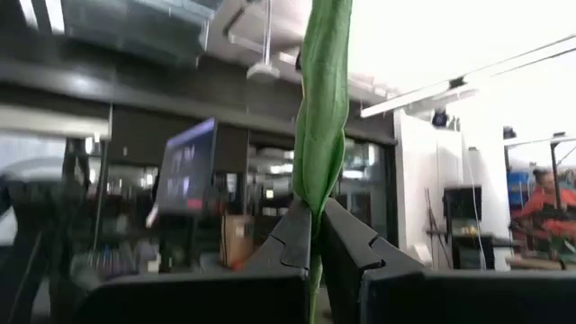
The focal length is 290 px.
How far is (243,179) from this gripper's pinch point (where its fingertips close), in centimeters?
369.6

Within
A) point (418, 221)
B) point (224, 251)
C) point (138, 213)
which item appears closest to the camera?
point (224, 251)

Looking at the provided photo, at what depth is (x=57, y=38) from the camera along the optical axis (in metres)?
2.858

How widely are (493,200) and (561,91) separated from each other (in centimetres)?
169.1

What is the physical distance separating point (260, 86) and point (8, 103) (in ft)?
8.478

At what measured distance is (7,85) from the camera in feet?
8.713

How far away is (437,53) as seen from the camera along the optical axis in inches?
122.33

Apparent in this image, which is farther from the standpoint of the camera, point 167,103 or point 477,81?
point 167,103

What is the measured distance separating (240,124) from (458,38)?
8.494 feet

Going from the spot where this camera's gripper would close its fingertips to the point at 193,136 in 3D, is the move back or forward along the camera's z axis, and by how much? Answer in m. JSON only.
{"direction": "forward", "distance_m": 0.973}

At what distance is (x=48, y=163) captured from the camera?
8.698ft

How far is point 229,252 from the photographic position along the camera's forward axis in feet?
7.226

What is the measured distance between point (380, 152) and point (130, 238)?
13.599ft

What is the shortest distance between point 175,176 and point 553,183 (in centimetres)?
346.4

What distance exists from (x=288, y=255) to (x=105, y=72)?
3713mm

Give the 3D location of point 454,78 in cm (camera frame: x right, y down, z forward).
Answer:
(146.9, -76.2, 266.9)

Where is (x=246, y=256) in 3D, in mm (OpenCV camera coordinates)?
(-359, 714, 2196)

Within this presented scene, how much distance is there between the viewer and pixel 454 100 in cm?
514.3

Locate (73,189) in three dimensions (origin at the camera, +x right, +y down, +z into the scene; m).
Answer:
(-0.379, 0.047, 0.498)

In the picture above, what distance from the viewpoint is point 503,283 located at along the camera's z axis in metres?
0.035

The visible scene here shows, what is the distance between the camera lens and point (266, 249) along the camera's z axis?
0.224 ft

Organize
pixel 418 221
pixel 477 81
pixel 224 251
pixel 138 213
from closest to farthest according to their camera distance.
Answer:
pixel 224 251 → pixel 477 81 → pixel 138 213 → pixel 418 221

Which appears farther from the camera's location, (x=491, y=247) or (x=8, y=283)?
(x=491, y=247)

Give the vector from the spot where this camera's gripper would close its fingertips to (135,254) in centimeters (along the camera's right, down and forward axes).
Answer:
(-57.1, 30.8, 91.8)

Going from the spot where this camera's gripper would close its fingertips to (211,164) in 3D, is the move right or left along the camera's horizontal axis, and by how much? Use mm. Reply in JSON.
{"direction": "left", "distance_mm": 265}

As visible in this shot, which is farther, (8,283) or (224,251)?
(224,251)

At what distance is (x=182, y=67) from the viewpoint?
3.464 meters
